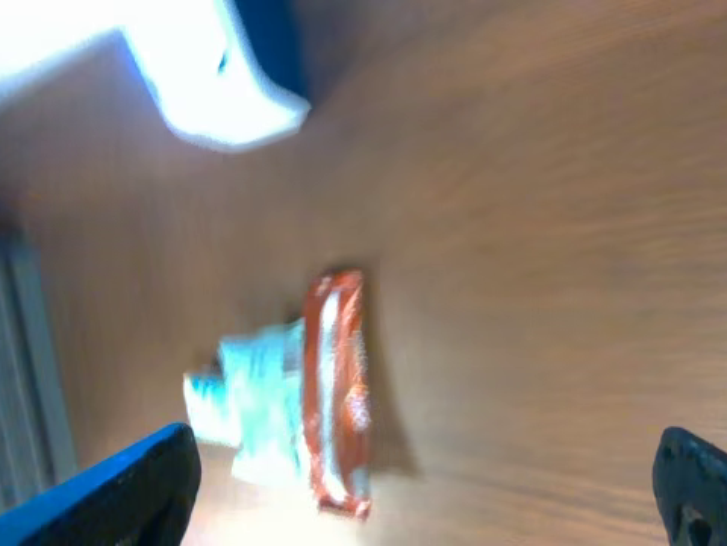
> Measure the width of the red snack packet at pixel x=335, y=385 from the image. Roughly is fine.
About 49 mm.
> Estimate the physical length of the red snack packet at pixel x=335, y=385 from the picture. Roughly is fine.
It measures roughly 185 mm.
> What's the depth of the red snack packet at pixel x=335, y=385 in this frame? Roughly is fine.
Somewhere near 366 mm.
